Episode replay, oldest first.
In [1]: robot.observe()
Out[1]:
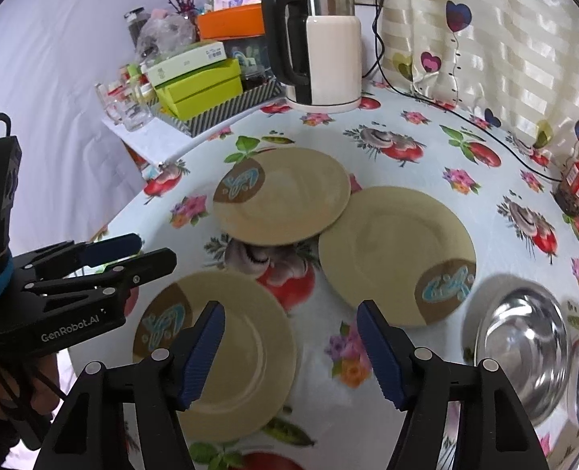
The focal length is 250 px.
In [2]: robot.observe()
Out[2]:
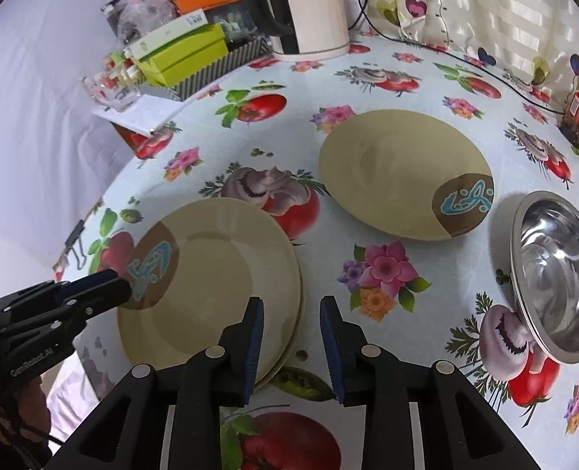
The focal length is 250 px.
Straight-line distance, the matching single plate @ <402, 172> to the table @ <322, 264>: 10 centimeters.
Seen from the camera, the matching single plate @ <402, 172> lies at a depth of 18 centimeters.
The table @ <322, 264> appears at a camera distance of 17 centimeters.
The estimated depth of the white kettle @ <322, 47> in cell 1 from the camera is 30 centimeters.
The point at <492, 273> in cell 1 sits 19 centimeters from the camera.
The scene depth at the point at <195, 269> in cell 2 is 18 centimeters.
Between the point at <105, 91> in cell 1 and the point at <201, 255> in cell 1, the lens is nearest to the point at <201, 255> in cell 1.
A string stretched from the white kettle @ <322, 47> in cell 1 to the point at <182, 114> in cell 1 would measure 28 centimeters.
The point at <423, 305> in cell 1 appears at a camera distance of 17 centimeters.
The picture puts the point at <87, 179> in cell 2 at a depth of 78 centimeters.
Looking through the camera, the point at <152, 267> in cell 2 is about 18 centimeters away.
